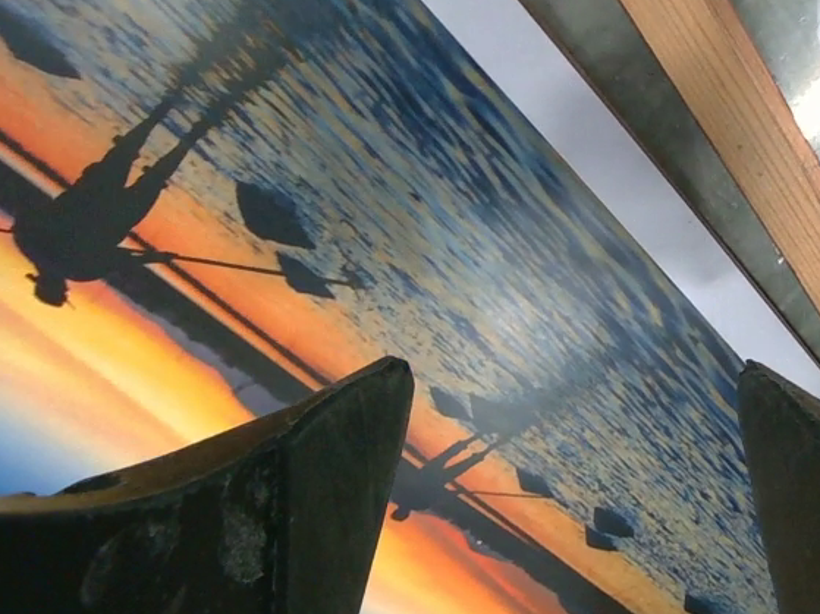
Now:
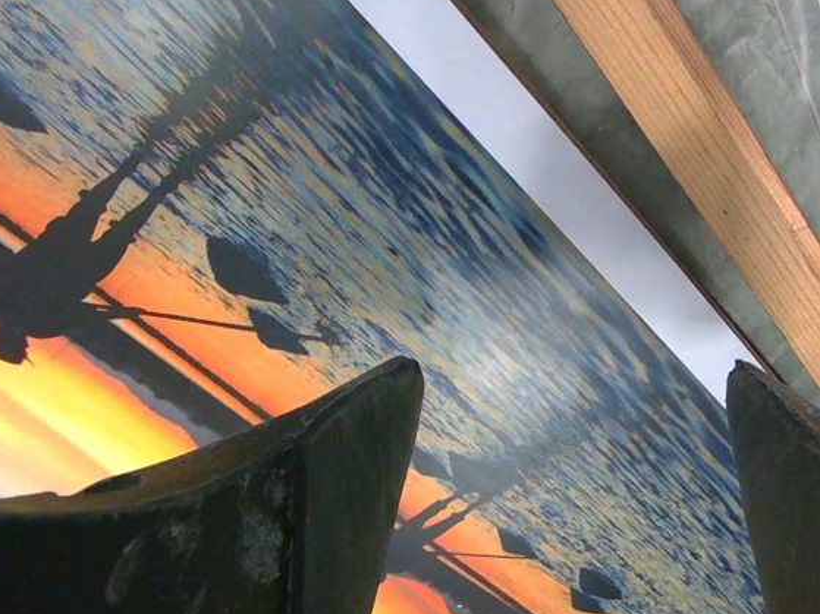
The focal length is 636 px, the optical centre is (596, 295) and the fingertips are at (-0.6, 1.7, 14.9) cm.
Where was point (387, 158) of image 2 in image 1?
[411, 105]
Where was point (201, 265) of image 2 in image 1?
[231, 211]
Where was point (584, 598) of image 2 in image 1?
[598, 536]
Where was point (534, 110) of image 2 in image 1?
[556, 59]
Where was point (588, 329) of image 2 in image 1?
[604, 274]
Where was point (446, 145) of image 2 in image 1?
[468, 92]
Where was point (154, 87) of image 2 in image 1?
[184, 33]
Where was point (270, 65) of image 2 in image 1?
[296, 11]
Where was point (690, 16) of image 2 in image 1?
out of view
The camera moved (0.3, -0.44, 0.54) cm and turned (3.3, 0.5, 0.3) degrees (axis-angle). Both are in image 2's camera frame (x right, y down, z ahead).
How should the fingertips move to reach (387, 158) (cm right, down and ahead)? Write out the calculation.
Match in image 1: (411, 105)
Lens distortion: small
With the camera's turn undone = (411, 105) rotated by (-3.3, -0.5, -0.3) degrees = (407, 145)
Parallax in x = 407 − 387 = 20 px
Pixels from centre = 407 − 596 = -189 px
Depth = (focal length × move right − pixels from centre × move ahead) / parallax = (636 × 0.3 − (-189) × 0.54) / 20 = (190.8 − (-102.06)) / 20 = 292.86 / 20 = 14.6 cm
Right of the camera = (x − centre x) × depth / focal length = (387 − 596) × 14.6 / 636 = -4.8 cm
Down from the camera = (y − centre y) × depth / focal length = (158 − 295) × 14.6 / 636 = -3.1 cm
From the fingertips = (right, down, depth) − fingertips = (-4.8, -3.1, 14.6) − (-0.6, 1.7, 14.9) = (-4.2, -4.8, -0.3) cm
Between the fingers? no
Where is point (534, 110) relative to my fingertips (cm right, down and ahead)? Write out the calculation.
Match in image 1: (556, 59)
Lens distortion: small
With the camera's turn undone = (556, 59) rotated by (-3.3, -0.5, -0.3) degrees = (550, 100)
Parallax in x = 550 − 534 = 16 px
Pixels from centre = 550 − 596 = -46 px
Depth = (focal length × move right − pixels from centre × move ahead) / parallax = (636 × 0.3 − (-46) × 0.54) / 16 = (190.8 − (-24.84)) / 16 = 215.64 / 16 = 13.5 cm
Right of the camera = (x − centre x) × depth / focal length = (534 − 596) × 13.5 / 636 = -1.3 cm
Down from the camera = (y − centre y) × depth / focal length = (110 − 295) × 13.5 / 636 = -3.9 cm
From the fingertips = (right, down, depth) − fingertips = (-1.3, -3.9, 13.5) − (-0.6, 1.7, 14.9) = (-0.7, -5.6, -1.4) cm
Between the fingers? no
